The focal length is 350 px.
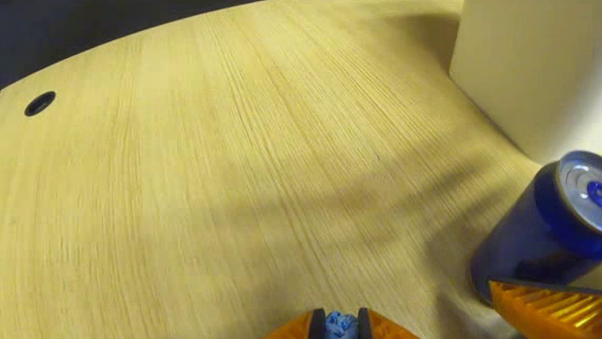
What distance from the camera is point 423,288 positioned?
0.677 ft

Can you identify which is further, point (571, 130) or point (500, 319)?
point (571, 130)

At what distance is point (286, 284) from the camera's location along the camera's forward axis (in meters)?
0.215

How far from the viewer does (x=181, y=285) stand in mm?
215

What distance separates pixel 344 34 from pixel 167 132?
11.15 inches

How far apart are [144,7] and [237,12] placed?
15.7cm

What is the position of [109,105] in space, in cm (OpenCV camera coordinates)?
(-23.5, -8.7, 36.2)

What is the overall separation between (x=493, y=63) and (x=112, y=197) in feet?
1.264

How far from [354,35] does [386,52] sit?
0.063 metres

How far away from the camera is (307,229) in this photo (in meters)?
0.243

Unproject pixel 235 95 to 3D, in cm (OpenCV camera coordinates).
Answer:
(-7.1, -8.9, 35.3)

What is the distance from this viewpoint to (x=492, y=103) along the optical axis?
302mm

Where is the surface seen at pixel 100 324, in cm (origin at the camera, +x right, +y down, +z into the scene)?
(-15.1, 12.7, 19.4)

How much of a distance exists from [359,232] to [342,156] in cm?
8.2

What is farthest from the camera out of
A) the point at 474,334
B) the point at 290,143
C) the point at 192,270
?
the point at 290,143

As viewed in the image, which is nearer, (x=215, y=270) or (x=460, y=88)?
(x=215, y=270)

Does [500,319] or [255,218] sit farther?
[255,218]

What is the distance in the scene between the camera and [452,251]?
0.224 meters

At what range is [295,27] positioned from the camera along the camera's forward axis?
0.455m

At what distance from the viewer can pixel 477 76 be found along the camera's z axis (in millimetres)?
312

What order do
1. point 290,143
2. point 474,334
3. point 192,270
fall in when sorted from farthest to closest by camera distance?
point 290,143 → point 192,270 → point 474,334

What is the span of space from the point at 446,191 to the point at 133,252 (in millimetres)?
257

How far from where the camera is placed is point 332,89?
1.157 feet
